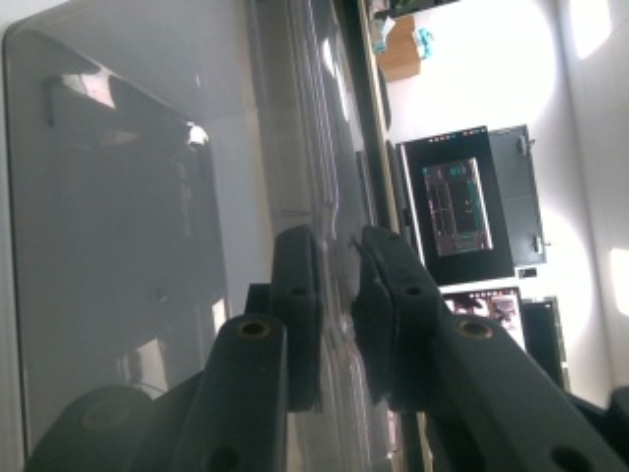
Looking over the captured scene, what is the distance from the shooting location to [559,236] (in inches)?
145.97

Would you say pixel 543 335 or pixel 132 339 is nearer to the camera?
pixel 132 339

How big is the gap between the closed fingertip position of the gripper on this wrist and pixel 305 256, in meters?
0.03

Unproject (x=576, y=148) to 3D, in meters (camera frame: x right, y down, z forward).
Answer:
(2.211, -0.740, 3.670)

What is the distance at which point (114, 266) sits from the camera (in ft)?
0.63

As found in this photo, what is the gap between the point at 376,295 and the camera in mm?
84

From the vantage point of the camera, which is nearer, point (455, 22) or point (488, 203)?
point (488, 203)

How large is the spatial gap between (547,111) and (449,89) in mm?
838

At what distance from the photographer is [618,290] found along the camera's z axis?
3.45 m

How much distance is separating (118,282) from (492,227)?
65.96 inches

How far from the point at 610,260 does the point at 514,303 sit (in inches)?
96.86

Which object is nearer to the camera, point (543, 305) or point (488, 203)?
point (488, 203)

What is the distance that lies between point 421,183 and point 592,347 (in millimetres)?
2935

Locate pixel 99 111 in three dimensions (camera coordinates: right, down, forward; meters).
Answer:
(-0.101, -0.059, 0.196)

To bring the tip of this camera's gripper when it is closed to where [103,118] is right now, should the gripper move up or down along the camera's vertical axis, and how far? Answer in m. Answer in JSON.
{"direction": "up", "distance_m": 0.062}

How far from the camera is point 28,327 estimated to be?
141mm

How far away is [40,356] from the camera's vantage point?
0.473ft

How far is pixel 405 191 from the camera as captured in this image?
1.76 m

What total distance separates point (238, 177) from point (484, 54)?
4.13 metres

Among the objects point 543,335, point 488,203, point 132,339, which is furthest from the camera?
point 543,335

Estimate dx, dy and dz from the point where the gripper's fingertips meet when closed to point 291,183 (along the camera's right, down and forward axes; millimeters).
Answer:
(-10, -18, -16)

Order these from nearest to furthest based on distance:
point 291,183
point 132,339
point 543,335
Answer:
point 291,183
point 132,339
point 543,335

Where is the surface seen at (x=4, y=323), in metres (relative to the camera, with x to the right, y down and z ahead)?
(-0.102, 0.029, 0.136)

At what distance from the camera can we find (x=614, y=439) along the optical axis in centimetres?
5.6

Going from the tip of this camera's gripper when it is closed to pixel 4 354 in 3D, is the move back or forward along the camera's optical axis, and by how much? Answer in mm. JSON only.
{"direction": "forward", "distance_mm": 22}

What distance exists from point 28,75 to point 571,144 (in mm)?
4253

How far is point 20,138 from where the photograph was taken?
5.88 inches
